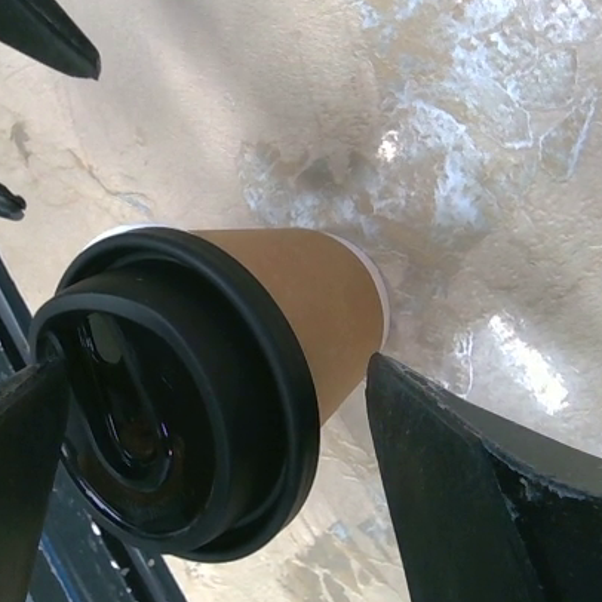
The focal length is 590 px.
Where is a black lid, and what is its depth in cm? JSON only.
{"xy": [190, 444], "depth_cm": 13.4}
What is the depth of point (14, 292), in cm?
36.4
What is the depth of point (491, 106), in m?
0.179
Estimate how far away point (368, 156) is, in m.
0.206
